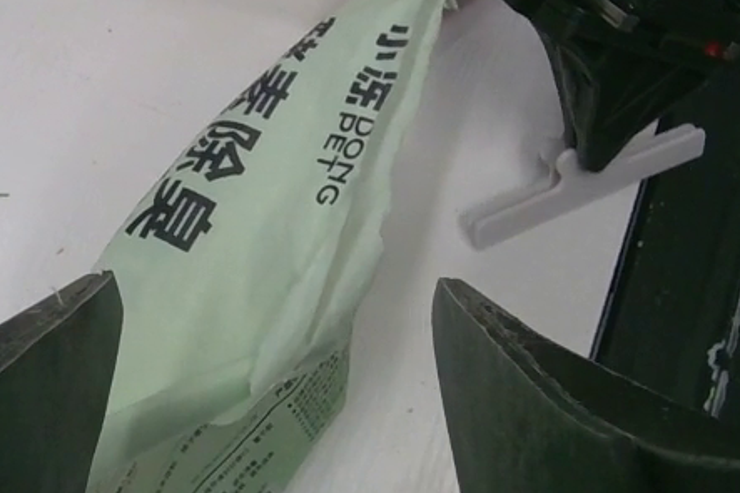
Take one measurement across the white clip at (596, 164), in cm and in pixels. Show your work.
Real size ≈ 14.6 cm
Endpoints: (461, 224), (688, 125)
Size in the image = √((688 − 461)² + (224 − 125)²) = 248 px
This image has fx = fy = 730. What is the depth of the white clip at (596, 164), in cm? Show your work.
Depth = focal length × real size ÷ size in the image = 730 × 14.6 ÷ 248 = 43.0 cm
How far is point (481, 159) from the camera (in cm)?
43.4
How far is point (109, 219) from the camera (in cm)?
42.1
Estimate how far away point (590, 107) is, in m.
0.35
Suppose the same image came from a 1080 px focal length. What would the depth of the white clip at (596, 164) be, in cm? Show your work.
Depth = focal length × real size ÷ size in the image = 1080 × 14.6 ÷ 248 = 63.6 cm
